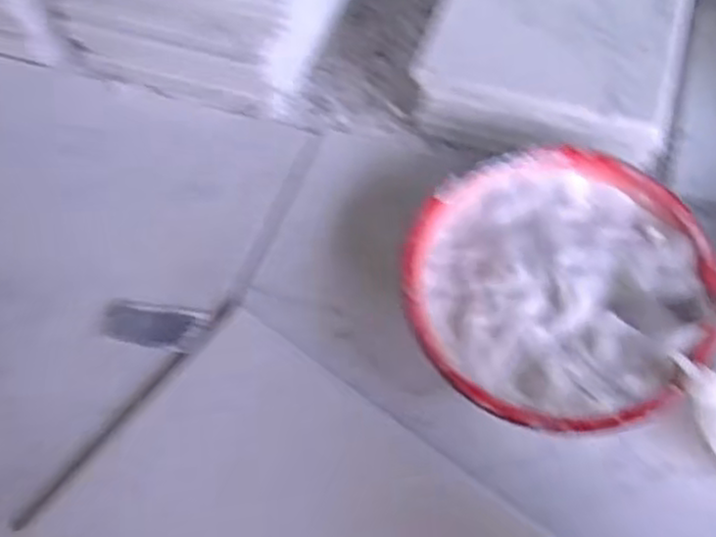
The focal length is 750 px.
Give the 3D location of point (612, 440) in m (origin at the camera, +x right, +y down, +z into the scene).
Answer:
(0.138, 0.092, 0.404)

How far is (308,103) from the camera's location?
550mm

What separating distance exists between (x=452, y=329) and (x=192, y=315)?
0.516 ft

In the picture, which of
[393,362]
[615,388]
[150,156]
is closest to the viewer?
[615,388]

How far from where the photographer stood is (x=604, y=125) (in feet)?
1.406

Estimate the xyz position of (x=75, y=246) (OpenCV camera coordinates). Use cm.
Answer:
(-17.1, -1.6, 49.2)

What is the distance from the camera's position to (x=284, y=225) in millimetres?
495

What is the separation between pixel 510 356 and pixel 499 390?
0.065 feet

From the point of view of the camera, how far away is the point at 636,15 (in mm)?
461

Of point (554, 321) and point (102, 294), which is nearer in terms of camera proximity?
point (554, 321)

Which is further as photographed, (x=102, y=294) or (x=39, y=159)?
(x=39, y=159)

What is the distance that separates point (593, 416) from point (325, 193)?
229 millimetres

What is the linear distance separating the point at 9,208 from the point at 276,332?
0.661 feet

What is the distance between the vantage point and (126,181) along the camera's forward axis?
0.513m

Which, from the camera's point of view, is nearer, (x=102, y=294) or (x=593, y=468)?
(x=593, y=468)

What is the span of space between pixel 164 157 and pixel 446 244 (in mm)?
213

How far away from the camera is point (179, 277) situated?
47.9cm

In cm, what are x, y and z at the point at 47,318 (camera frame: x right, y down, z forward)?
(-17.7, 2.7, 47.0)

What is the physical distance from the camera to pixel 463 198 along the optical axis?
1.439ft

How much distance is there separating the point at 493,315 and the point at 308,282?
0.122 m

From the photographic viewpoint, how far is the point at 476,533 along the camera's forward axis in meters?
0.382

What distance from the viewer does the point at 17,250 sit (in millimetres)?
497

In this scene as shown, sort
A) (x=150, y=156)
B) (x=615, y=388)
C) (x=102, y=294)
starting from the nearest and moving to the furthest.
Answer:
(x=615, y=388) → (x=102, y=294) → (x=150, y=156)
